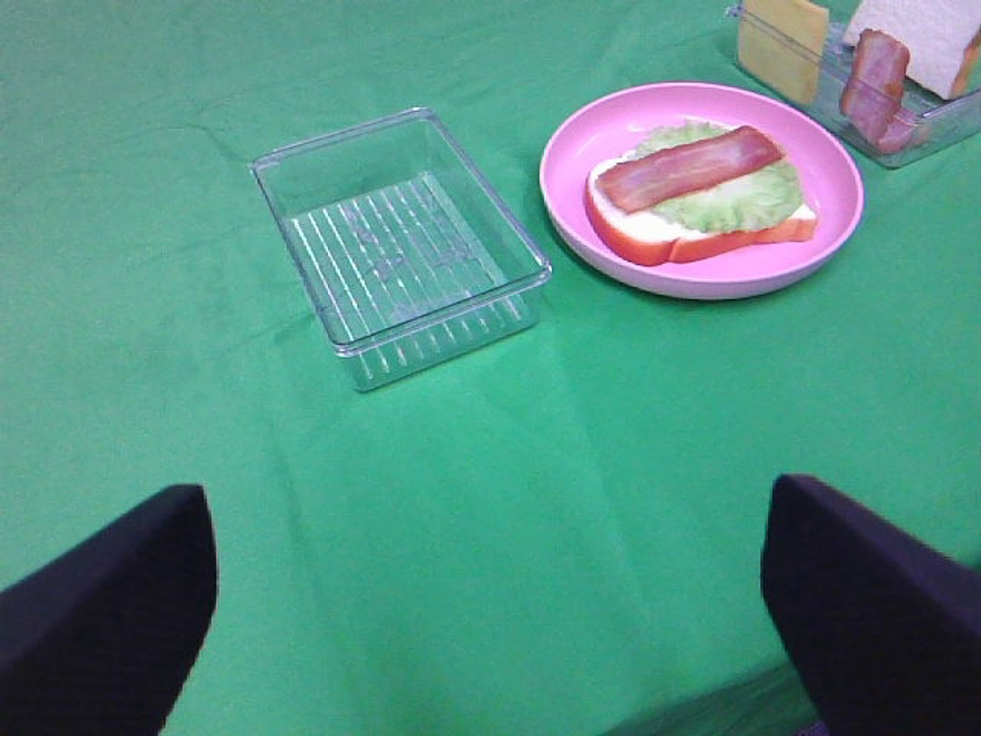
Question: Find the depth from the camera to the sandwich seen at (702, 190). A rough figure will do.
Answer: 50 cm

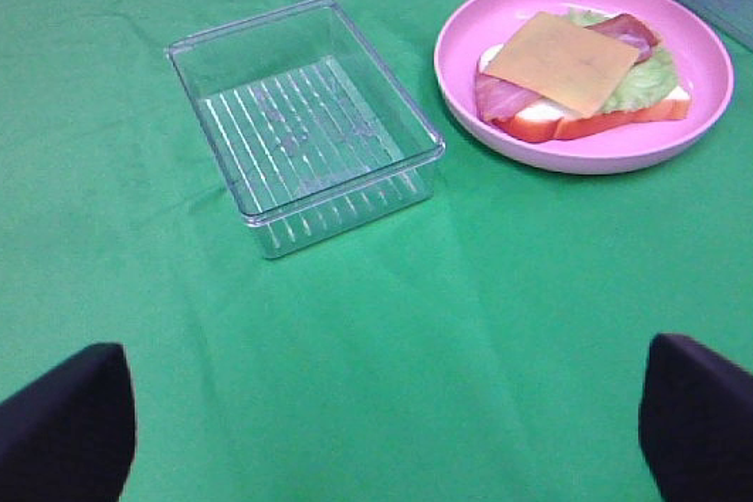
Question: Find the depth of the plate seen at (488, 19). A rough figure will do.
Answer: 57 cm

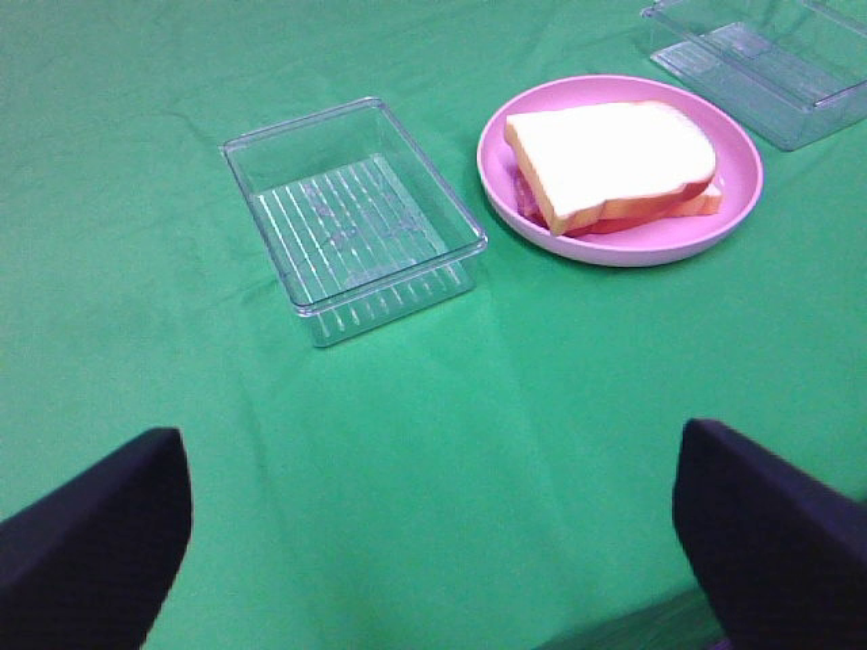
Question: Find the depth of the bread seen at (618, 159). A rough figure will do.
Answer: 49 cm

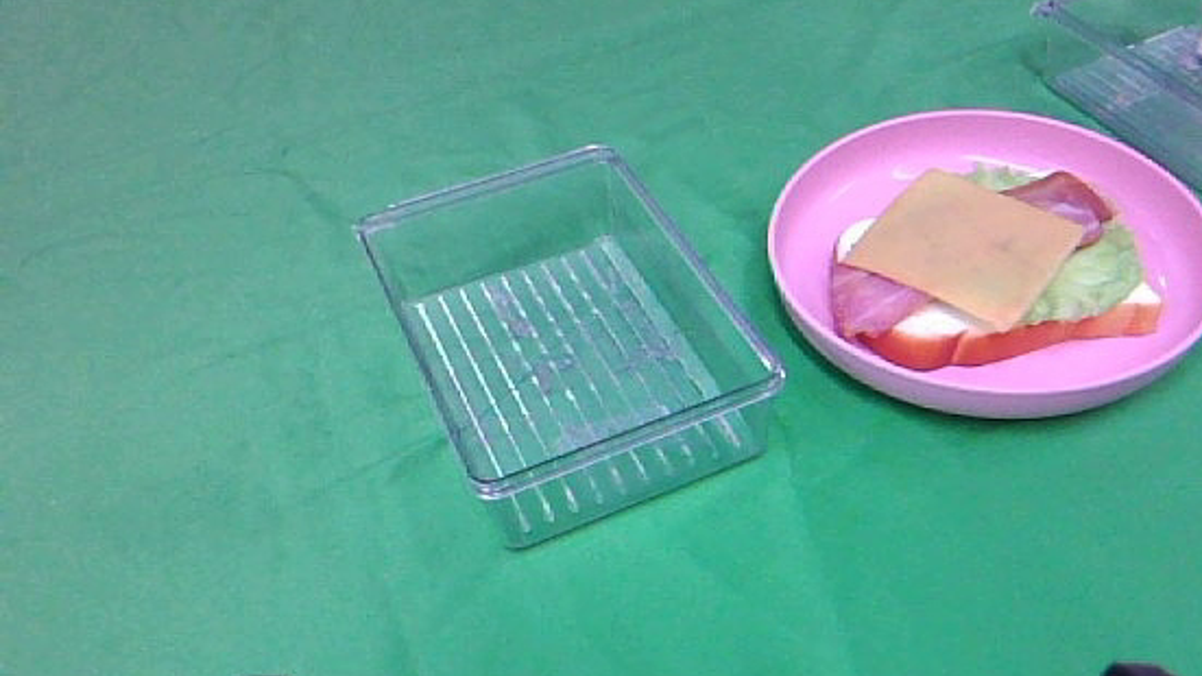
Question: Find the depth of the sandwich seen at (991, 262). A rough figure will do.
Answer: 50 cm

